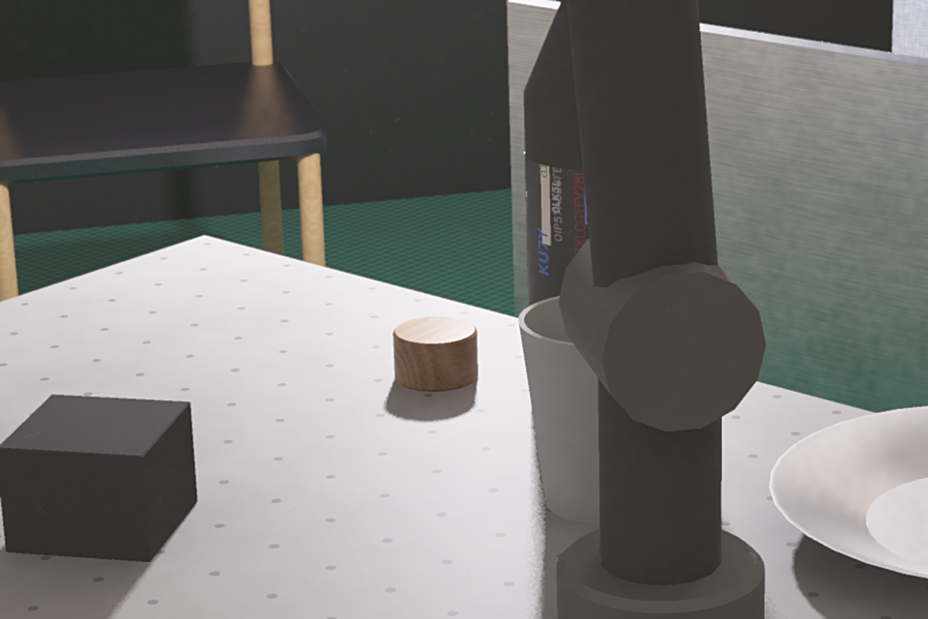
Tell me: the surface at x=556, y=318 or the surface at x=119, y=53, which is nearer the camera? Tell me briefly.

The surface at x=556, y=318, it seems.

Please determine whether the cylinder located at x=435, y=353 is closer to the camera than the box located at x=98, y=477.

no

At what distance from the camera does the surface at x=826, y=508 appear? Tell me briefly.

Roughly 1.24 meters.

Which has more distance from the camera: the surface at x=665, y=308 or the surface at x=871, y=225? Tell me briefly.

The surface at x=871, y=225 is further.

At what distance from the camera does the surface at x=725, y=576 appear? Tell me briefly.

Its depth is about 1.11 meters.

